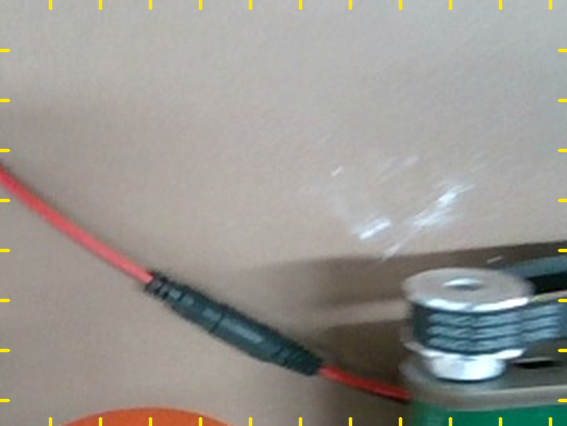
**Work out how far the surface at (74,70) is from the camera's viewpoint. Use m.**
0.225

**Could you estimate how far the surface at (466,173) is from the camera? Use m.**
0.255

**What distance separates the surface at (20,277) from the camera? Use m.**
0.235

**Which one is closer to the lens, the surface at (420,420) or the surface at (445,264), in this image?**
surface at (420,420)

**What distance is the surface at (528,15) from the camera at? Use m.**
0.247

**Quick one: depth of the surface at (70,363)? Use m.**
0.244

